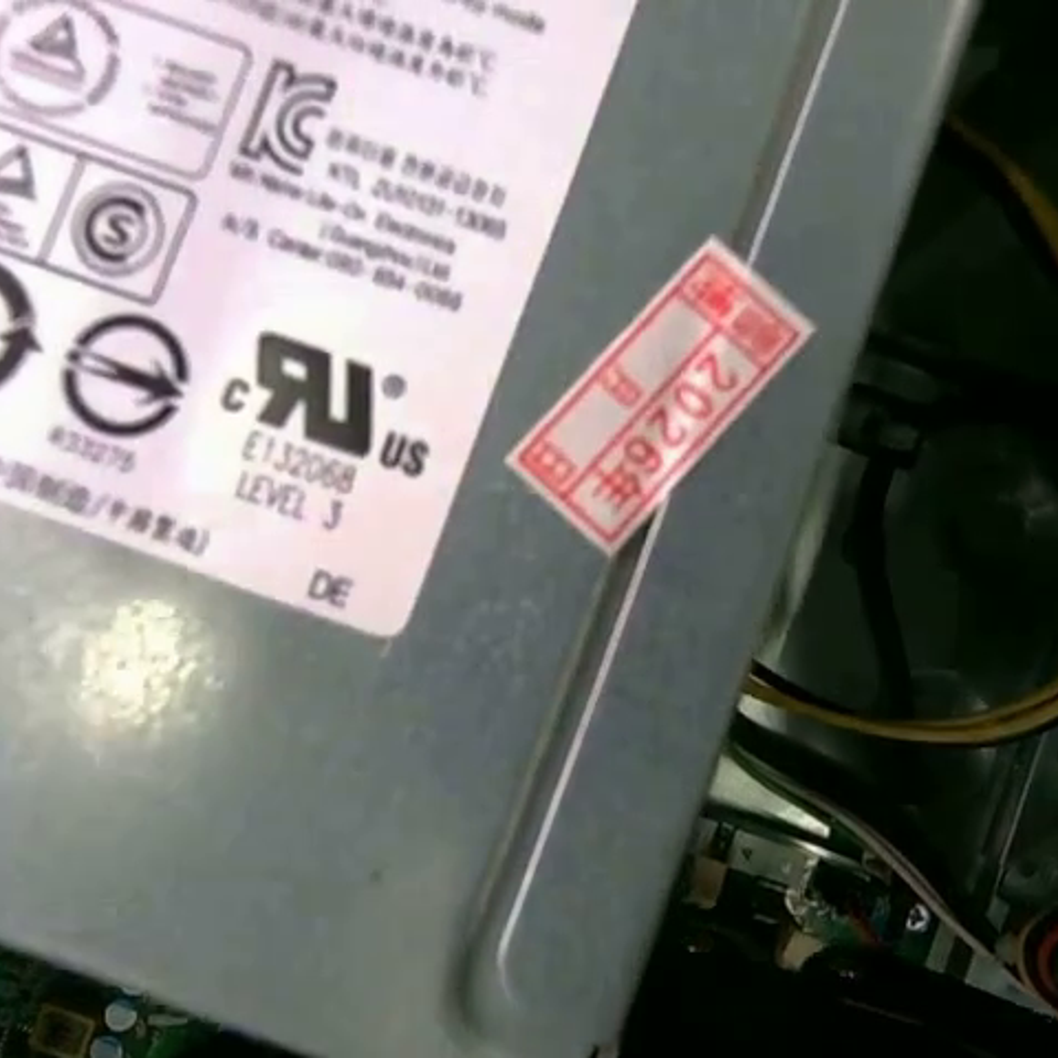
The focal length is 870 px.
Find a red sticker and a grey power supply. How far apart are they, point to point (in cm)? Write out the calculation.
Red sticker: at (660, 391), depth ≈ 4.2 cm
Grey power supply: at (309, 728), depth ≈ 4.1 cm
Offset in the image plane ≈ 2.3 cm
Depth offset = 4.2 − 4.1 = 0.1 cm
Straight-line distance = √(offset in the image plane² + depth offset²) = √(2.3² + 0.1²) = 2.3 cm
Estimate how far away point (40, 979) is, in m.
0.177
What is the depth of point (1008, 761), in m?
0.195
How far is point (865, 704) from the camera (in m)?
0.195
